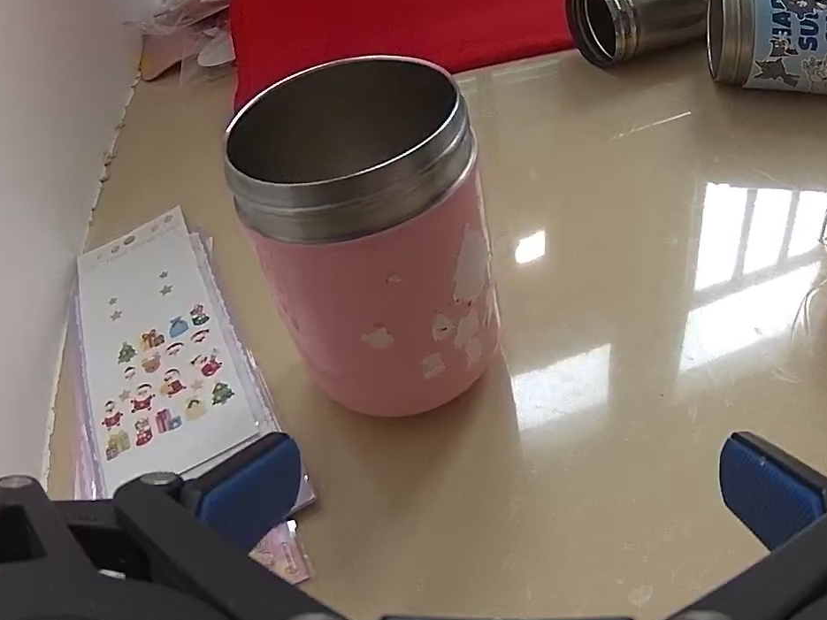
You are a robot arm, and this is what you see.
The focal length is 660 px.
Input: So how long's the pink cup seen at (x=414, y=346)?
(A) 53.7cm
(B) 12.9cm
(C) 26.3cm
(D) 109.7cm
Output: B
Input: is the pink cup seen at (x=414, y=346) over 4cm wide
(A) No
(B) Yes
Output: B
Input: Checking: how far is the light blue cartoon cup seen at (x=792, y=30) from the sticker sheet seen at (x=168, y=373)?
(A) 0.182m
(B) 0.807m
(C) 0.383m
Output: C
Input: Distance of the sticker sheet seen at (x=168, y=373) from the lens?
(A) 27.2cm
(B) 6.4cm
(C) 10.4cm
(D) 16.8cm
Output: A
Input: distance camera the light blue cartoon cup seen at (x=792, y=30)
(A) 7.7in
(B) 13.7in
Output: B
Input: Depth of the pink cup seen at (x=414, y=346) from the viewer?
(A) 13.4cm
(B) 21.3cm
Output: B
